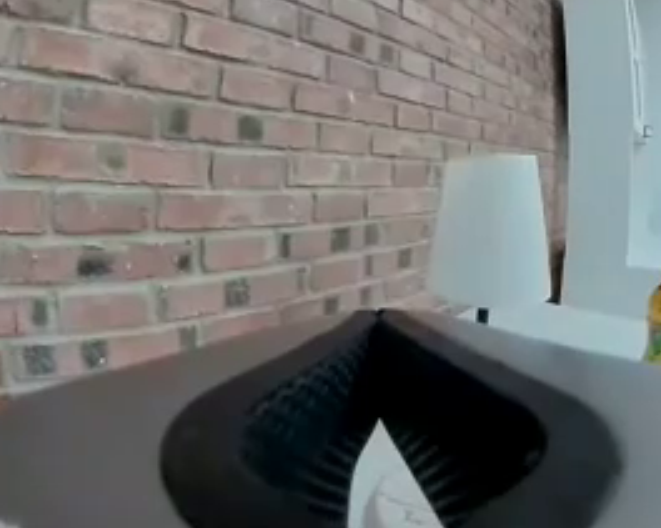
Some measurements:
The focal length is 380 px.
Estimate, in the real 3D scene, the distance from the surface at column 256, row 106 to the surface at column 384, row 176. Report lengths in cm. About 30.1 centimetres, straight-line.
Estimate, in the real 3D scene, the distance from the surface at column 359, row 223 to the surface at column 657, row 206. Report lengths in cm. About 251.9 centimetres, straight-line.
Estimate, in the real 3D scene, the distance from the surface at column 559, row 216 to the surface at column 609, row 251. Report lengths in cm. About 29.4 centimetres, straight-line.
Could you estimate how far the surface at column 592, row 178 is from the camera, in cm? That's 126.9 centimetres.
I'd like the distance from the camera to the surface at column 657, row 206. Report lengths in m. 2.022 metres.
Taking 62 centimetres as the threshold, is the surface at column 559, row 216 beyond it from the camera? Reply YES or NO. YES.
